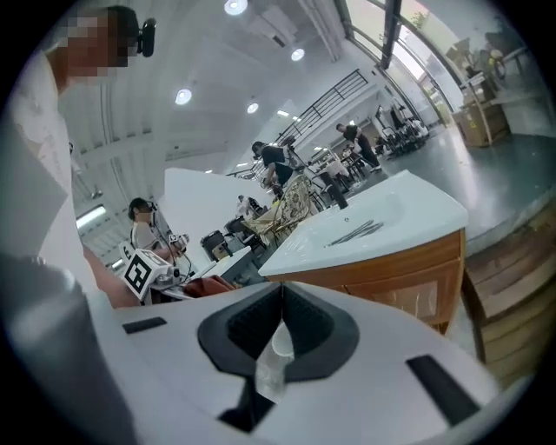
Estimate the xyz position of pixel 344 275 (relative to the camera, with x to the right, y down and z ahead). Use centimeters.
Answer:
(15.3, 13.3, 28.8)

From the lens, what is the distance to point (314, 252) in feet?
1.176

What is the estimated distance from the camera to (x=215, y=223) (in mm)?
3470

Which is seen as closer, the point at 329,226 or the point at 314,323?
the point at 314,323

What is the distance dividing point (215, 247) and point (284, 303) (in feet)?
10.256

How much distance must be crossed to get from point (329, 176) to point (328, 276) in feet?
1.294

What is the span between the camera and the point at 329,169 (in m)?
2.697

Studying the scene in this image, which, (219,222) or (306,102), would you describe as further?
(306,102)

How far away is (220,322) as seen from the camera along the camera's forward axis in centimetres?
4.8

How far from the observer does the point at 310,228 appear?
598 mm

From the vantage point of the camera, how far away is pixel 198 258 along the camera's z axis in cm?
283.8

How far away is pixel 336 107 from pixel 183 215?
6546 millimetres

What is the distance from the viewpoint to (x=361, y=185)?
2.509 metres

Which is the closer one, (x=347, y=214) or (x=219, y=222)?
(x=347, y=214)

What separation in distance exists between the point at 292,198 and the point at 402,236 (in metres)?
0.784

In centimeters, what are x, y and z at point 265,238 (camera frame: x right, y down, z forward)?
(-25.4, 28.6, 203.3)

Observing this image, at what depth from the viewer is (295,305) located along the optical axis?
84 mm
